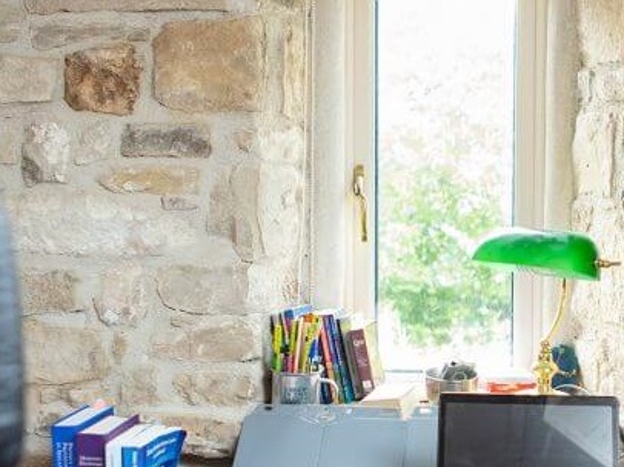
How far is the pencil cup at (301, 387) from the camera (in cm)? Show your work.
Endpoints: (271, 388), (338, 388)
True size ≈ 13.4 cm
Size in pixels = 338 - 271 = 67 px
Focal length ≈ 1080 px
Depth = focal length · true size / size in pixels = 1080 · 13.4 / 67 = 216.0 cm
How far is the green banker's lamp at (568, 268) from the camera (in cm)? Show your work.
Endpoints: (608, 260), (538, 392)
True size ≈ 24.9 cm
Size in pixels = √((608 - 538)² + (392 - 260)²) = 149 px
Depth = focal length · true size / size in pixels = 1080 · 24.9 / 149 = 180.5 cm
